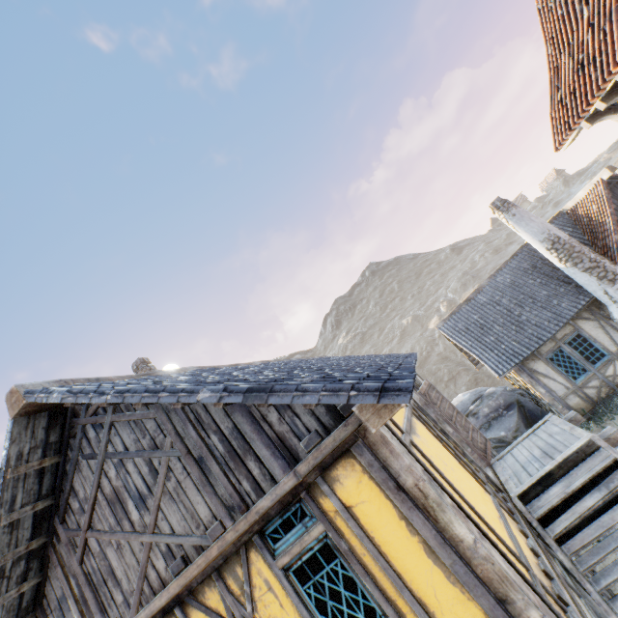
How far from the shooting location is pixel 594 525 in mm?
4621

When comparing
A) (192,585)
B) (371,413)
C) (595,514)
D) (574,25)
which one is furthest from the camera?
(574,25)

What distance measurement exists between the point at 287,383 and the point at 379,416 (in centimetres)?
92

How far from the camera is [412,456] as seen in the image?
3.39 meters

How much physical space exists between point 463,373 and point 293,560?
145 feet

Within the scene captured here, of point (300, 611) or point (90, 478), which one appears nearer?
point (300, 611)

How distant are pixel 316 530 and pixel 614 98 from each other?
7761 mm

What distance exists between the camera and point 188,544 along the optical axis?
3.51 metres

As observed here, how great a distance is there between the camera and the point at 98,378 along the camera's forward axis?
15.7ft

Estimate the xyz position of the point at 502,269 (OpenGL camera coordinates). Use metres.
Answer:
(9.24, 1.87, -14.75)

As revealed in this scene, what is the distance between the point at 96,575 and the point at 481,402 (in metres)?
15.1

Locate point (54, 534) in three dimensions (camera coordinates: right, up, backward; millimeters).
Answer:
(-3477, -3081, -4223)

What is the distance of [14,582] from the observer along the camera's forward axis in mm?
3883

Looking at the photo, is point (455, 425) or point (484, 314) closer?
point (455, 425)

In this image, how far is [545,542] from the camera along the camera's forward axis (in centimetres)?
504

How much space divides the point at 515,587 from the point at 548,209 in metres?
82.7

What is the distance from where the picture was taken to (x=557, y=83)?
20.8 ft

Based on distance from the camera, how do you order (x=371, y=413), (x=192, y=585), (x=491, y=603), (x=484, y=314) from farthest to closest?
(x=484, y=314)
(x=192, y=585)
(x=491, y=603)
(x=371, y=413)

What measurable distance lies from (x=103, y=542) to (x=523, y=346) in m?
13.9

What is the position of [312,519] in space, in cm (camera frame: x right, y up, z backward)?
(4, -229, -337)

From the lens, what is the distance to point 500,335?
43.1 ft

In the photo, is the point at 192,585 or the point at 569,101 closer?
the point at 192,585

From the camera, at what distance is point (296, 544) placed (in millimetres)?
3365
